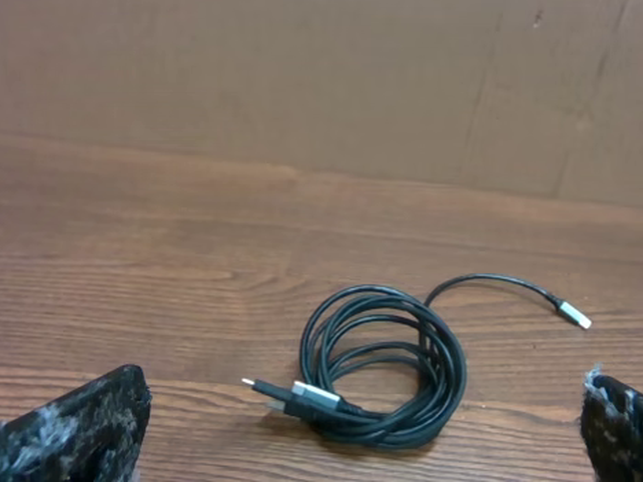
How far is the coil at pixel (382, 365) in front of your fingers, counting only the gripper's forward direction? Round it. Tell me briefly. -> 7 in or so.
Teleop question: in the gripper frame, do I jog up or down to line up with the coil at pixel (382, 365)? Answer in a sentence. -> It's down in the gripper's frame.
